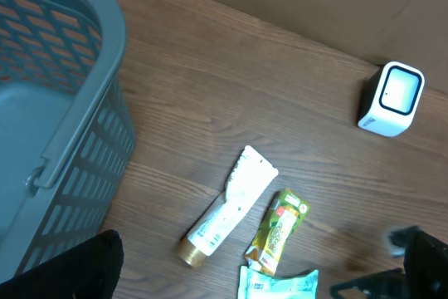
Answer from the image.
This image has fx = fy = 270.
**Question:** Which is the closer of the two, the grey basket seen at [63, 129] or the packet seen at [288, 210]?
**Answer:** the grey basket

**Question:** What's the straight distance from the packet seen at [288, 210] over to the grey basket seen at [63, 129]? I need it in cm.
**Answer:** approx. 33.2 centimetres

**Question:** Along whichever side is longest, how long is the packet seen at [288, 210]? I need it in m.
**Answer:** approx. 0.136 metres

